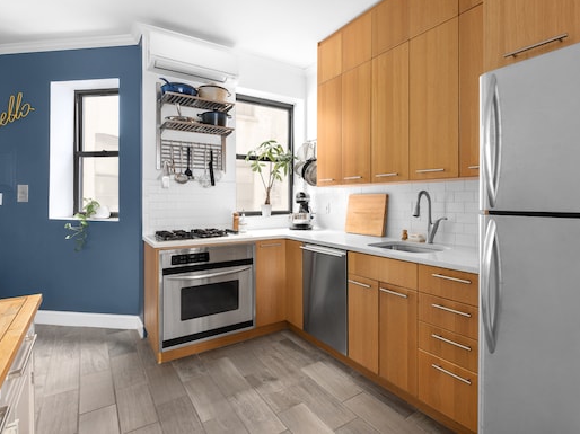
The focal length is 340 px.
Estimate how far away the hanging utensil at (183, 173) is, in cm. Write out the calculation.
Edges: (189, 147), (179, 183)
Actual size ≈ 35.3 cm
Size in pixels = √((189 - 179)² + (183 - 147)²) = 37 px
Distance from the camera = focal length · actual size / size in pixels = 340 · 35.3 / 37 = 324.4 cm
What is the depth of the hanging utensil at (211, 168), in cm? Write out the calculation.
Edges: (210, 150), (212, 186)
Actual size ≈ 35.4 cm
Size in pixels = √((212 - 210)² + (186 - 150)²) = 36 px
Distance from the camera = focal length · actual size / size in pixels = 340 · 35.4 / 36 = 334.3 cm
